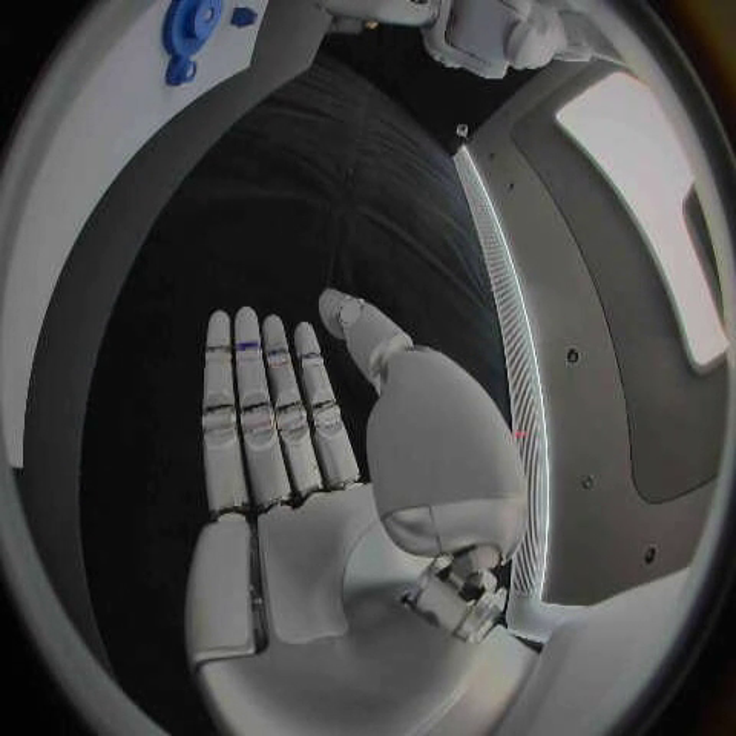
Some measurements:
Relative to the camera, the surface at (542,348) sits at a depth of 44.6 in.
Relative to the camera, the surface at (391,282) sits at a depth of 31.3 in.
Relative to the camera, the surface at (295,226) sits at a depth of 23.7 in.
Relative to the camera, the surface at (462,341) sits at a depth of 39.6 in.
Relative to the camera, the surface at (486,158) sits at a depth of 59.6 in.
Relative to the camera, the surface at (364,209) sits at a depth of 31.3 in.
